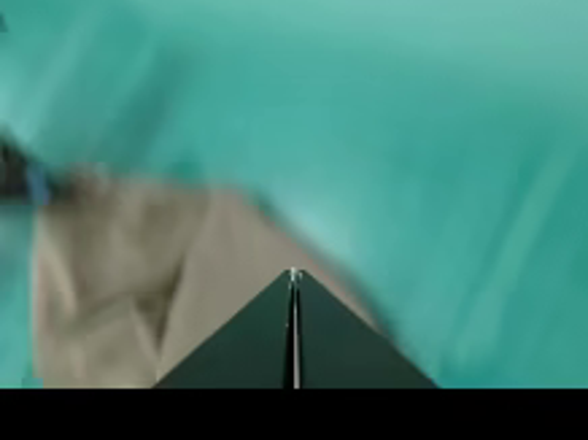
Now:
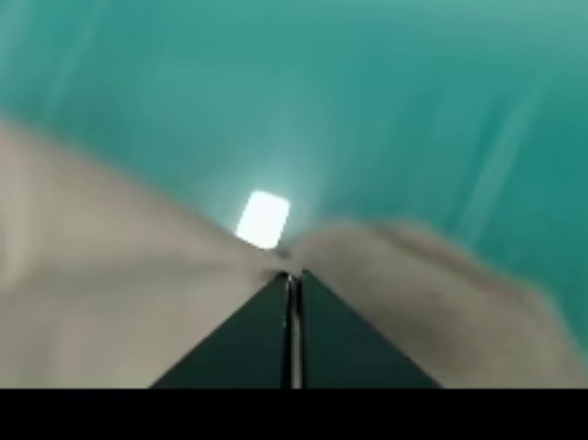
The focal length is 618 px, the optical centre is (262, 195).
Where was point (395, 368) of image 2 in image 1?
on the gripper
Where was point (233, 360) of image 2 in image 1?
on the gripper
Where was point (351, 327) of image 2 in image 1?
on the gripper
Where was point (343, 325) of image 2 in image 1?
on the gripper
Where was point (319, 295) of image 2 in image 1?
on the gripper
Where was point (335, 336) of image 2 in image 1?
on the gripper
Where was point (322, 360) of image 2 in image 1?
on the gripper
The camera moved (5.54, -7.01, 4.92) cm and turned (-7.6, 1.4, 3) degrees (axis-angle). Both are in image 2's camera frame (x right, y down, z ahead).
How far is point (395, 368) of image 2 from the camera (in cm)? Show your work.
Same point in image 1: it moves with the camera, so can't triangulate
Depth ≈ 11.2 cm
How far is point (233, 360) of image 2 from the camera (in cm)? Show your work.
Same point in image 1: it moves with the camera, so can't triangulate
Depth ≈ 11.3 cm
